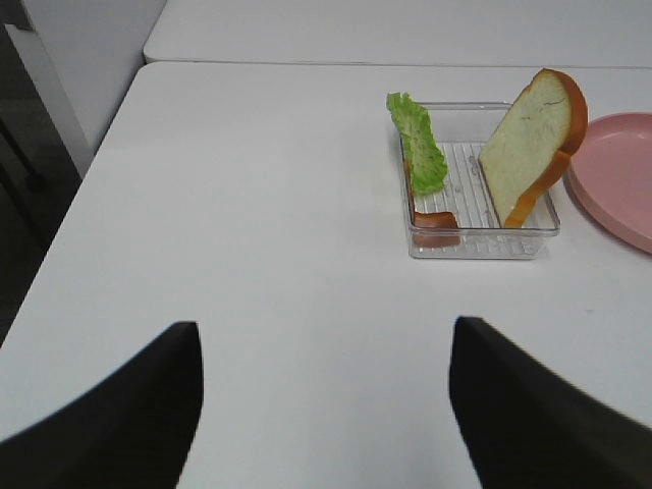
Prompt: Tell me: the plate at (609, 173) or the bread at (528, 152), which is nearer the camera?
Response: The bread

Prompt: What's the camera's distance to the lettuce? Roughly is fine.
Response: About 0.54 m

Prompt: Let's figure out how wide the bread at (528, 152) is. Roughly is fine.
Response: About 0.14 m

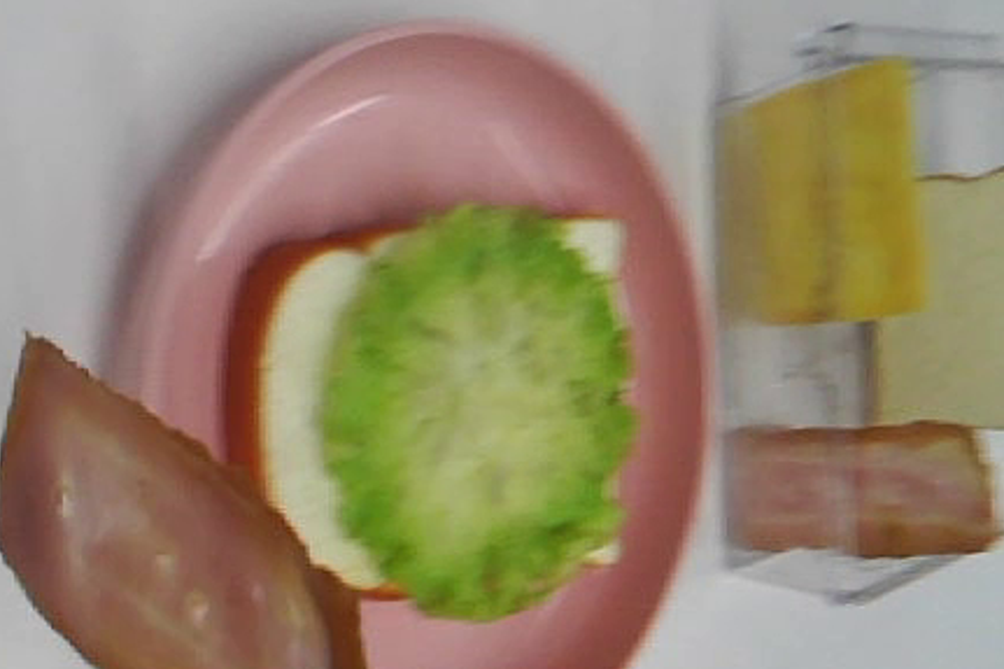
Prompt: Tell me: the plate or the bacon at (888, 488), which is nearer the camera?
Response: The plate

Prompt: Let's figure out how wide the bacon at (888, 488) is. Roughly is fine.
Response: About 0.04 m

